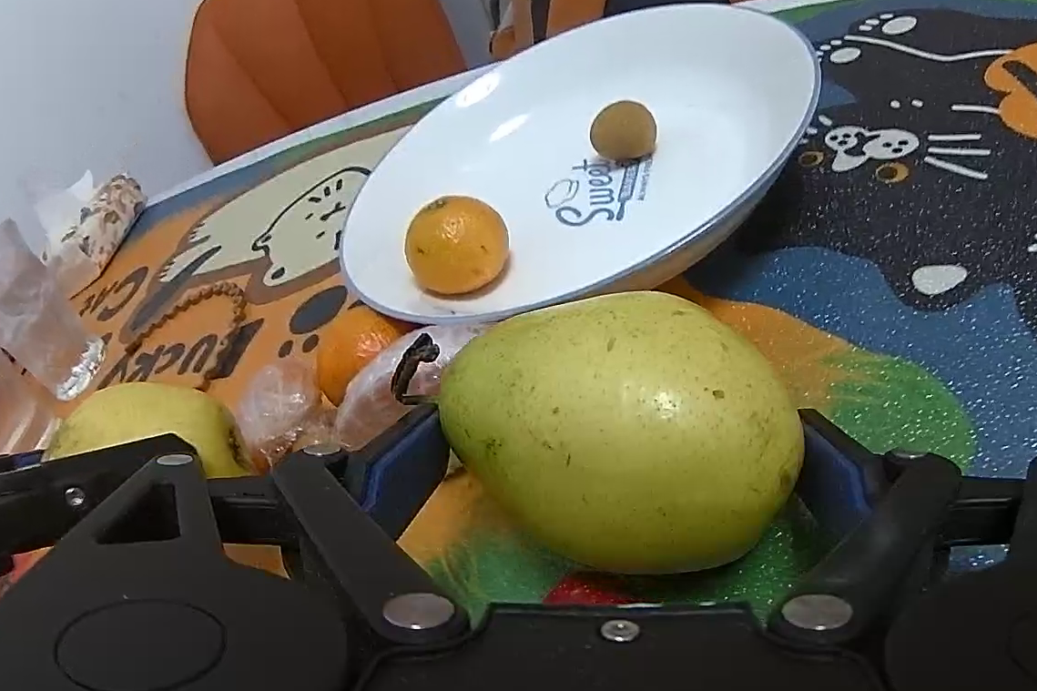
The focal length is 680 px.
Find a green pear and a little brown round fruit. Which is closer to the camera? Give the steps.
Green pear: at (627, 425), depth ≈ 11.0 cm
Little brown round fruit: at (623, 134), depth ≈ 28.2 cm
Comparison: 11.0 < 28.2
Answer: green pear
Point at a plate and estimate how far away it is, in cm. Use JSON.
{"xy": [728, 85], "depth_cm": 28.7}
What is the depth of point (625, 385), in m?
0.113
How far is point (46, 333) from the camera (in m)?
0.345
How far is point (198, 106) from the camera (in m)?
0.949
